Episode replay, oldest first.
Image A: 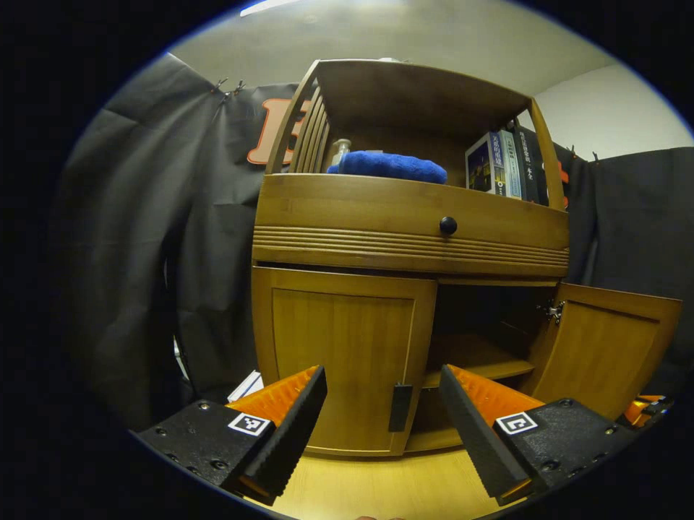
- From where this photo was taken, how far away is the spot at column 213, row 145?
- 629mm
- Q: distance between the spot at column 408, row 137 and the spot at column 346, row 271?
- 609mm
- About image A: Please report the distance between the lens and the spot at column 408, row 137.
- 645mm
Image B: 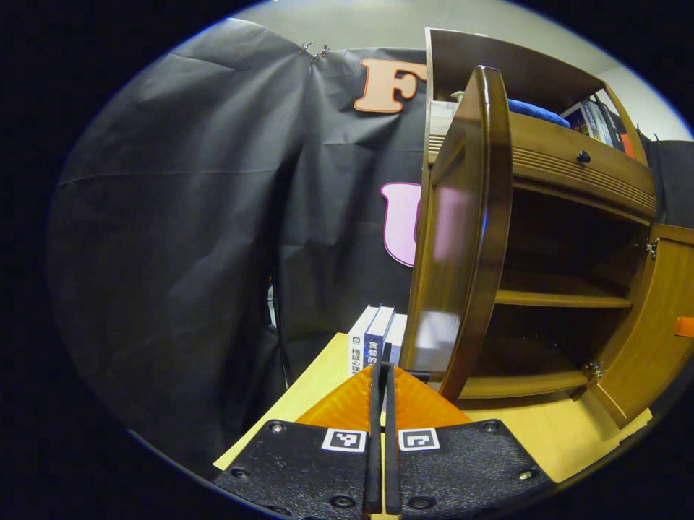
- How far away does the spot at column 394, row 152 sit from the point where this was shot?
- 389mm
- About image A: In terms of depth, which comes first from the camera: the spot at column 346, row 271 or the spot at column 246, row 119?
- The spot at column 346, row 271
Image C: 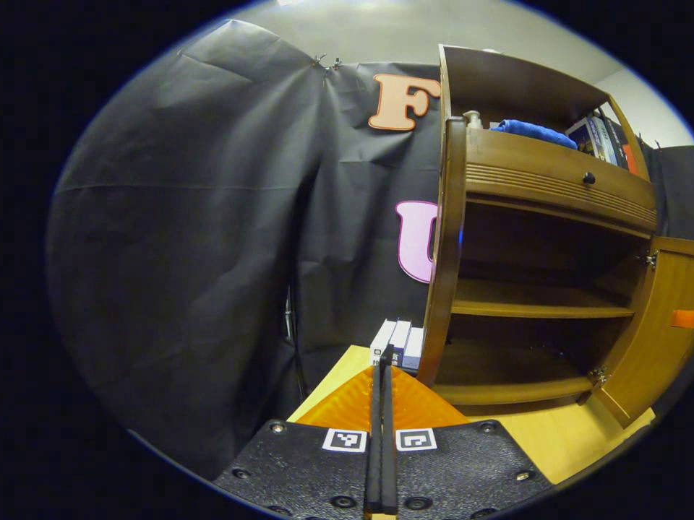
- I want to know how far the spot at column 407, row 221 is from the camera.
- 423mm
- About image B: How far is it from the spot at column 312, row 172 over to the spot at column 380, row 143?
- 144mm
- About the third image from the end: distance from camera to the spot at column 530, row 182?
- 357mm
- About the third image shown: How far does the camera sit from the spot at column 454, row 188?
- 129mm
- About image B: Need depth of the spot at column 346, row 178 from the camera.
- 398mm
